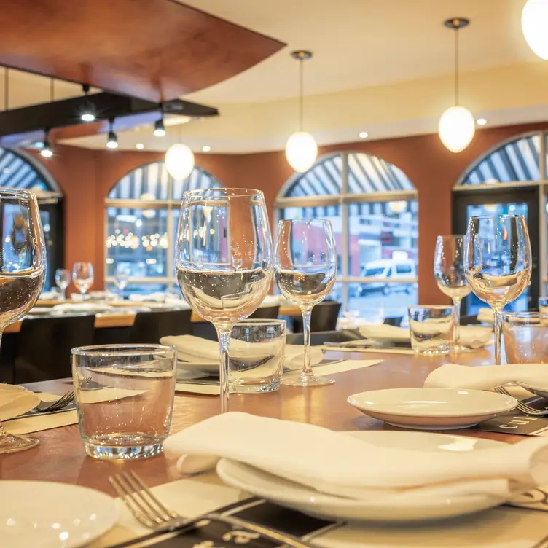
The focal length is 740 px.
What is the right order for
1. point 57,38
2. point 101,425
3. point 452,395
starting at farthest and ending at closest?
1. point 57,38
2. point 452,395
3. point 101,425

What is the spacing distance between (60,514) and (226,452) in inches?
5.1

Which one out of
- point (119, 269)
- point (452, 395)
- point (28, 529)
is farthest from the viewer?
point (119, 269)

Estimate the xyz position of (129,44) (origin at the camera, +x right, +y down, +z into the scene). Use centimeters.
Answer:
(-95, -151, 484)

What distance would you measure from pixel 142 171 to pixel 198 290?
32.5 ft

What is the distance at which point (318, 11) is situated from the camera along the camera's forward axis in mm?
5656

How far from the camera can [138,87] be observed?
5.77 meters

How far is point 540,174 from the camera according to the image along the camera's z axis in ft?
26.8

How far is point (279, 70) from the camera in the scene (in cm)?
742

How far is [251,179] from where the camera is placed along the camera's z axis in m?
10.3

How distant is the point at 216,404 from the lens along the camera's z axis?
97cm

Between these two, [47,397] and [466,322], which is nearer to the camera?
[47,397]

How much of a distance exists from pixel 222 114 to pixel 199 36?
436 cm

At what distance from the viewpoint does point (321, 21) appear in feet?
19.4

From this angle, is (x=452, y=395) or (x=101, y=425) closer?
(x=101, y=425)

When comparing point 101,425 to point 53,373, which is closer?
point 101,425

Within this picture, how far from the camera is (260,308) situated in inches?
133

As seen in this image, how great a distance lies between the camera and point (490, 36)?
20.8 ft

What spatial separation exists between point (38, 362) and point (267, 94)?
613 cm

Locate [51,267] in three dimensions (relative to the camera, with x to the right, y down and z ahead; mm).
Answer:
(-2946, -82, 9758)

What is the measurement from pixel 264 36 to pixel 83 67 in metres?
1.34

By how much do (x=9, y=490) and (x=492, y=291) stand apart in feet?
2.90

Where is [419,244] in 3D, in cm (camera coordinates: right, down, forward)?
(179, -36, 906)
